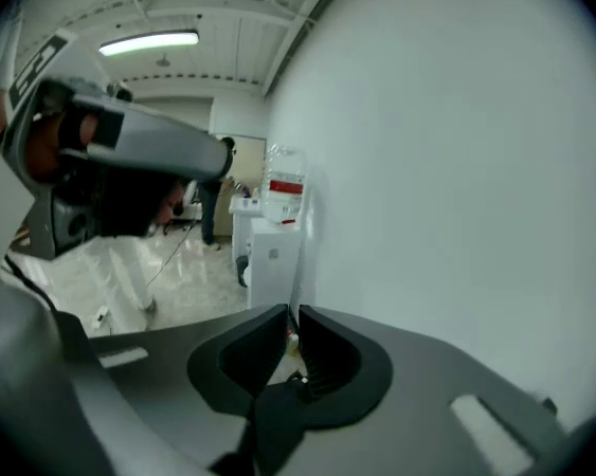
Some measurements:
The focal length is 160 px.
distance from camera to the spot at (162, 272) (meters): 1.44
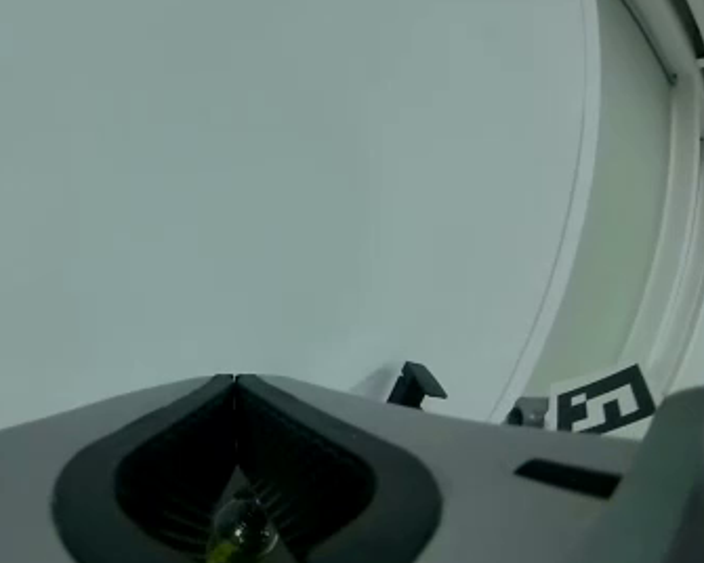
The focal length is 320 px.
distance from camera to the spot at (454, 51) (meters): 0.49
